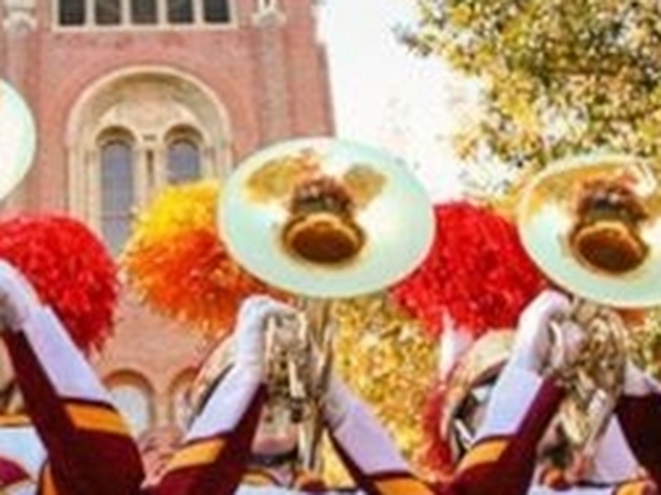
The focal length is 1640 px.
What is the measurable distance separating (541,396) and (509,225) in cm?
113

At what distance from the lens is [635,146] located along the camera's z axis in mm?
9845

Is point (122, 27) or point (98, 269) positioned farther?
point (122, 27)

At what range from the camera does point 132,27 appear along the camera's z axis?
28.7 m

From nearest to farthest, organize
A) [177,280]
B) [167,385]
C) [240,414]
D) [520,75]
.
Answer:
1. [240,414]
2. [177,280]
3. [520,75]
4. [167,385]

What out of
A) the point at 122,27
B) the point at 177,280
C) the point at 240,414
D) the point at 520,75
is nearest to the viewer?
the point at 240,414

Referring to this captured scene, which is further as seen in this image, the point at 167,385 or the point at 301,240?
the point at 167,385

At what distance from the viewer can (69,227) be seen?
14.3 ft

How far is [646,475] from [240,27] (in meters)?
25.3

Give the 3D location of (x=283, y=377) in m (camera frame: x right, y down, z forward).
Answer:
(-0.11, 0.29, 3.71)

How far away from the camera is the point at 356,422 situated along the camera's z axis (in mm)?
3841

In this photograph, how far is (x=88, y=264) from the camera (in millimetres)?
4288

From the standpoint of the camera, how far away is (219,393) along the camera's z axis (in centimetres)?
379

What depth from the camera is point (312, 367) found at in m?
3.70

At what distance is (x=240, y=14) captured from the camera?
29.2m

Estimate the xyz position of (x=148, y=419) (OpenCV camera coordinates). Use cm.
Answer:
(-234, 222, 2097)

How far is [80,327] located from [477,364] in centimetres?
110

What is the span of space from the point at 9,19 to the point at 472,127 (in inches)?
711

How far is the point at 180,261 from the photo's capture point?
4478 millimetres

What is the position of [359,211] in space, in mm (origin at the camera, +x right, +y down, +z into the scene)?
(67, -84, 3896)

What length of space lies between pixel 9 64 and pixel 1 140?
2468 centimetres

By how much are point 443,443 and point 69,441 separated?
4.67 ft

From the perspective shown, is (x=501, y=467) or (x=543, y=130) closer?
(x=501, y=467)
